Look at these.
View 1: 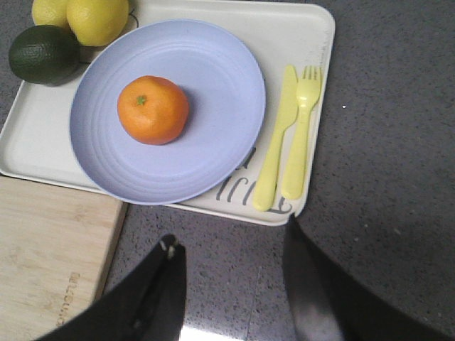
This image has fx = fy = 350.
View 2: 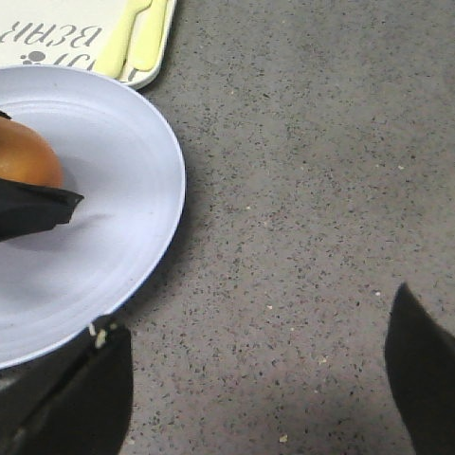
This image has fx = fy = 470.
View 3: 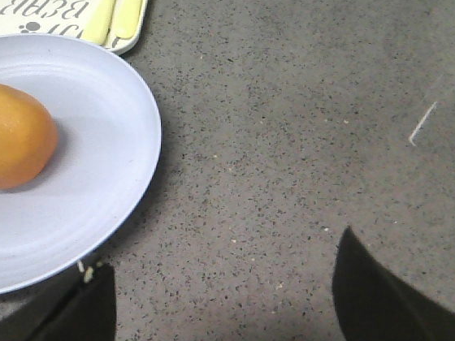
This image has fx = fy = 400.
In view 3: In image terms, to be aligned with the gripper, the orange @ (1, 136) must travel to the right.
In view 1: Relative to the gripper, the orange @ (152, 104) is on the left.
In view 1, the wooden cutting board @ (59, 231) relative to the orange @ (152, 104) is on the left.
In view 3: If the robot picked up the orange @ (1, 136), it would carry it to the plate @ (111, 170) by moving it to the right in the frame.
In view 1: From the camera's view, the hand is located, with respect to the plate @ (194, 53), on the right.
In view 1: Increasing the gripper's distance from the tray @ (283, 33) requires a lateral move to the left.
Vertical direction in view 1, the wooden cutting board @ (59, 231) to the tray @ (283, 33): up.
